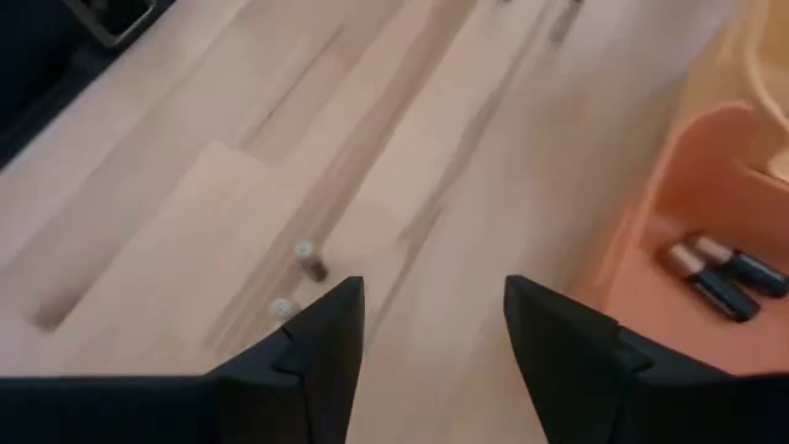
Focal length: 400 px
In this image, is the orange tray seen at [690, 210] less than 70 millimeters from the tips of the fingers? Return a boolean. False
